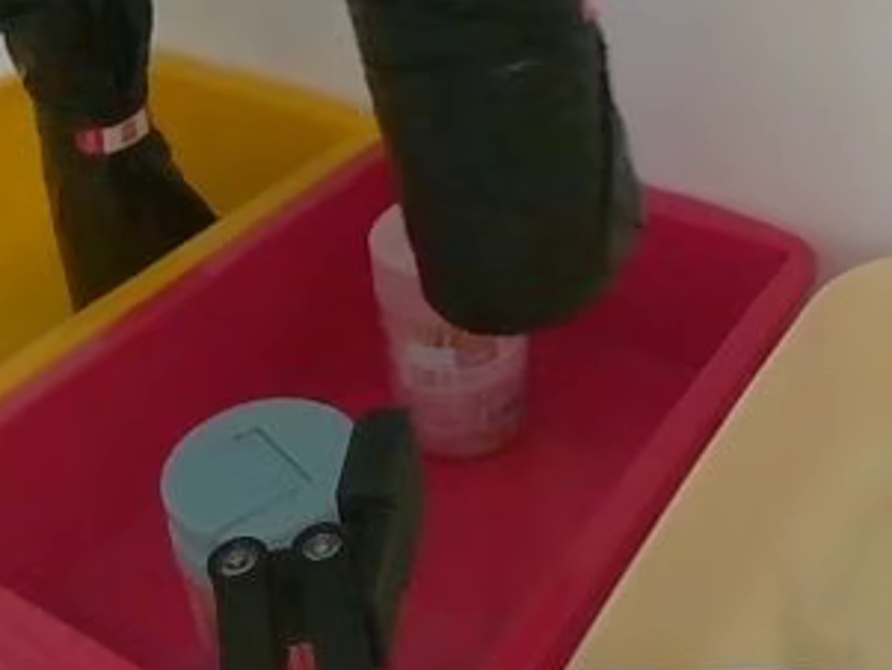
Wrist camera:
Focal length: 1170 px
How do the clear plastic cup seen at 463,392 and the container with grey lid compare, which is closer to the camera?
the container with grey lid

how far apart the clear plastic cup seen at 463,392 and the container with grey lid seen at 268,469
approx. 10.6 cm

